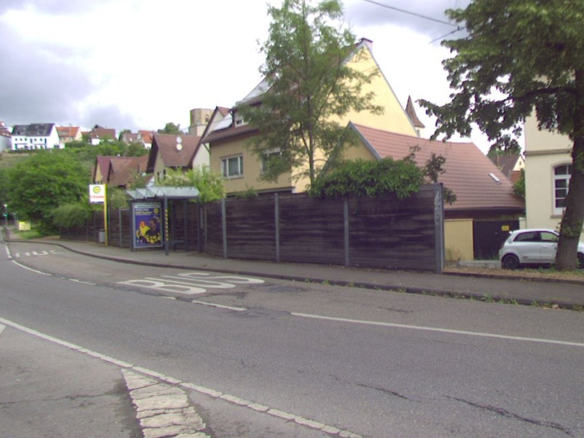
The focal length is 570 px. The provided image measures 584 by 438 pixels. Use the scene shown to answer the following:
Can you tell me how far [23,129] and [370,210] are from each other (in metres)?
30.0

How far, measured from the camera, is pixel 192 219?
83.3 feet

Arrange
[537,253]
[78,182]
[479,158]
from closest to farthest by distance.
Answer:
1. [537,253]
2. [479,158]
3. [78,182]

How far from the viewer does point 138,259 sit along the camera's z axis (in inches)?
894

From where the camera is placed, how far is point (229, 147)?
38.1m

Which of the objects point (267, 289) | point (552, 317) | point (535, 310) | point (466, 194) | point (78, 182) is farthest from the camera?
point (78, 182)

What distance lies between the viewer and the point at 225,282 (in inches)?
568

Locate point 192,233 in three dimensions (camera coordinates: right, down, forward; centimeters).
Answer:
(-427, 62, 2525)

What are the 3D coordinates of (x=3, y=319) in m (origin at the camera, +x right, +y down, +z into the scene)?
(-4.77, 1.62, 9.92)

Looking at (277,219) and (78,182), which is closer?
(277,219)

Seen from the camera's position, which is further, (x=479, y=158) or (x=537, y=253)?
(x=479, y=158)

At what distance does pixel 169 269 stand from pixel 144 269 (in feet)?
4.92

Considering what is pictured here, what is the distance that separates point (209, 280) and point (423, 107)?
725cm

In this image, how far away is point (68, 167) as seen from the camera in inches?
2035

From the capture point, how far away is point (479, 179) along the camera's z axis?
34.0m

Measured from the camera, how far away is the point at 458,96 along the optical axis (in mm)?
14528

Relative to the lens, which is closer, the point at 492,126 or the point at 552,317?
the point at 552,317

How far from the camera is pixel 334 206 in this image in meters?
15.7

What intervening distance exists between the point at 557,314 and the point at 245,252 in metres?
12.1

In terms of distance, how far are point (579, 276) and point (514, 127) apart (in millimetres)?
5966

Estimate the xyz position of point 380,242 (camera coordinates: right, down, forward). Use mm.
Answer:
(2280, 571, 14425)

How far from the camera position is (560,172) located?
1037 inches

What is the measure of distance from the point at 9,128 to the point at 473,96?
31687mm
